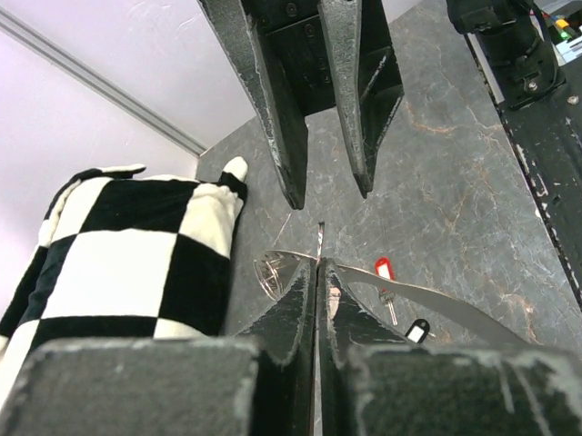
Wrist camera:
[request] What's the depth to the point at (48, 99)?
[A] 85.3 centimeters
[B] 26.3 centimeters
[C] 47.4 centimeters
[D] 14.6 centimeters
[reply] A
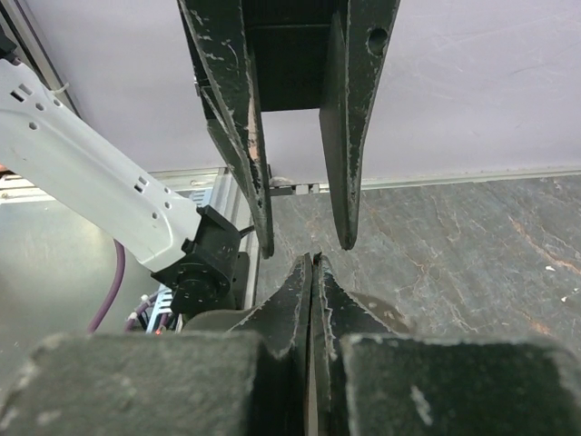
[request] What's the depth to the point at (14, 185)?
[A] 168.2 centimeters
[B] 112.1 centimeters
[C] 49.7 centimeters
[D] 74.7 centimeters
[reply] D
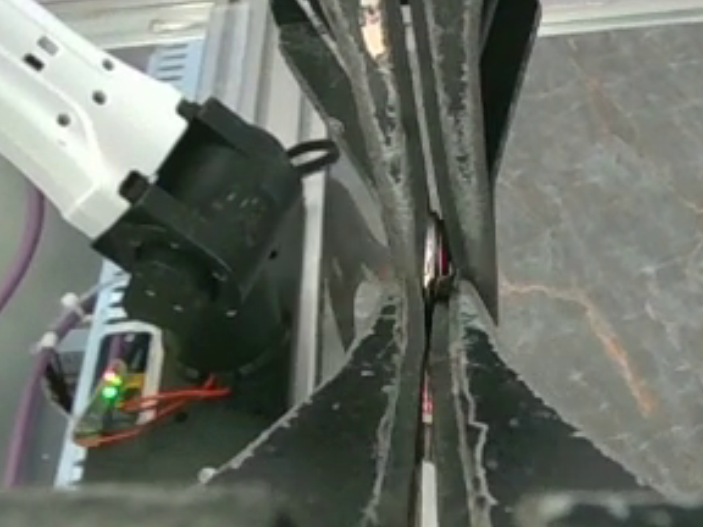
[request] What's the depth to the point at (667, 386)?
[A] 52.4 centimeters
[B] 95.1 centimeters
[C] 312.4 centimeters
[D] 172.3 centimeters
[reply] A
